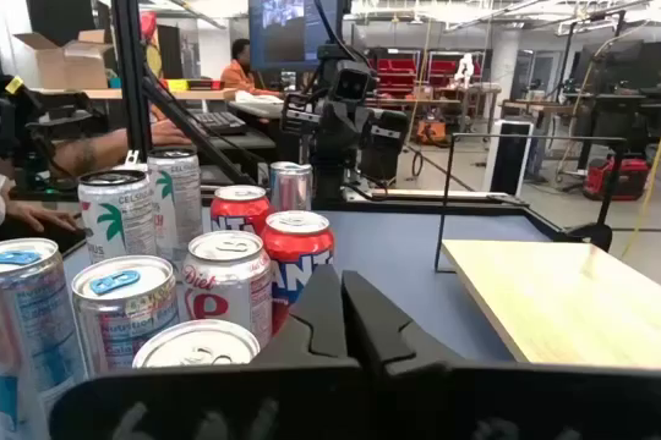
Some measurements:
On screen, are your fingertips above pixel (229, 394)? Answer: Yes.
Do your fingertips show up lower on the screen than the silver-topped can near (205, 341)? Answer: No.
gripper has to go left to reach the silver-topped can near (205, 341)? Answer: yes
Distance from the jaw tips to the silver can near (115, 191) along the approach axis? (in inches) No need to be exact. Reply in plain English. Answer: Along where the gripper points, the separation between its tips and the silver can near (115, 191) is 9 inches.
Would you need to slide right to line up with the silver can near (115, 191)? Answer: no
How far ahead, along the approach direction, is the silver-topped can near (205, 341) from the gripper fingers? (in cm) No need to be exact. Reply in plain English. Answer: In the gripper's forward direction, the gap from the tips to the silver-topped can near (205, 341) measures 6 centimeters.
